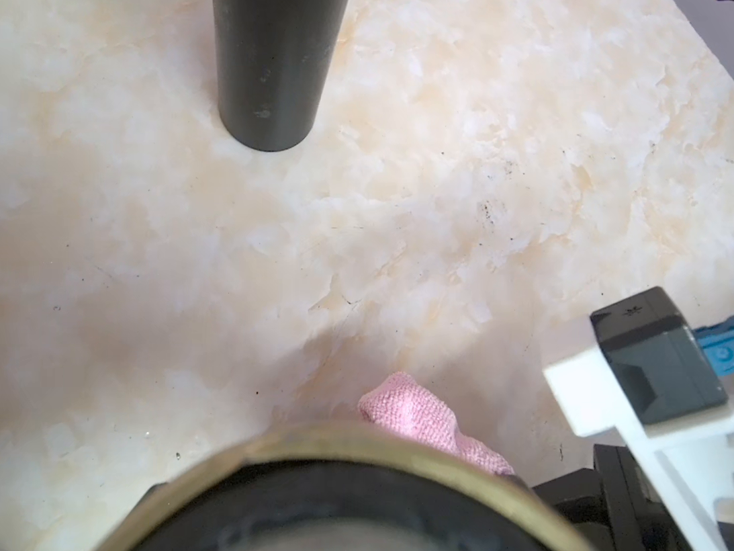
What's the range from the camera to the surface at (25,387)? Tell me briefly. Depth: 22.0 centimeters.
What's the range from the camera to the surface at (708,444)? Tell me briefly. Depth: 16.1 centimeters.
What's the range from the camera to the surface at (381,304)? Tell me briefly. Depth: 29.0 centimeters.
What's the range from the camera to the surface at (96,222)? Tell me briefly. Depth: 24.8 centimeters.
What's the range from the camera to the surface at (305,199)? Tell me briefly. Depth: 29.0 centimeters.
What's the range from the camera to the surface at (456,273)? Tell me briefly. Depth: 31.1 centimeters.
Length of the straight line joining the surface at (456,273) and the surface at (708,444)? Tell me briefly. Approximately 16.7 centimeters.
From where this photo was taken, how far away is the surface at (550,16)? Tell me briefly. Estimated at 39.6 centimeters.
